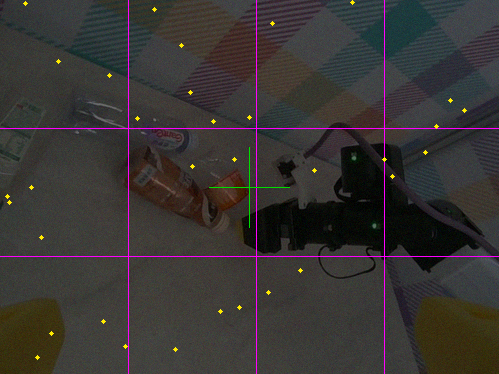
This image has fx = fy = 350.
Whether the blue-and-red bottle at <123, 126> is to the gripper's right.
No
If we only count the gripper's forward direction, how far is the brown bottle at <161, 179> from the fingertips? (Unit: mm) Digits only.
313
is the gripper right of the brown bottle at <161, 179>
Yes
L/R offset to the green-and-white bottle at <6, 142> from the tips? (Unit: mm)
left by 212
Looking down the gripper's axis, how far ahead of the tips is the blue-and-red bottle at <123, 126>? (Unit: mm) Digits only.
362
